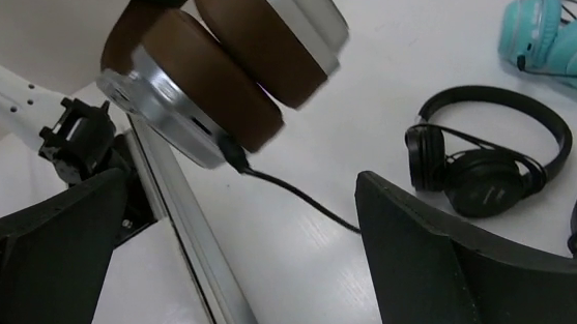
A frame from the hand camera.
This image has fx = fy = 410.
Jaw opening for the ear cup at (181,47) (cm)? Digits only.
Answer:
2.5
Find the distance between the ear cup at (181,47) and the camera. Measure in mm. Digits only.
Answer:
184
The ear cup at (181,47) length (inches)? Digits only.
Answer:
3.1
